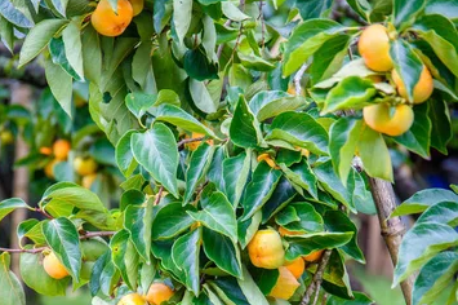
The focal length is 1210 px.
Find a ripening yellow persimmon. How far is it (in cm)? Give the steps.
Position in the image: (388, 118)
Edge pixels: (363, 115), (413, 119)
Span in pixels = sqrt((413 - 363)^2 + (119 - 115)^2) = 50 px
True span: about 6.3 cm
Depth = focal length * true span / span in pixels = 1210 * 6.3 / 50 = 152.5 cm
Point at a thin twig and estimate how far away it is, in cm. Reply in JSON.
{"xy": [314, 282], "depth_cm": 173.6}
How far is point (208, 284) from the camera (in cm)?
166.0
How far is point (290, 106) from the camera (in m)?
1.664
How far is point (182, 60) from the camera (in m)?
1.857
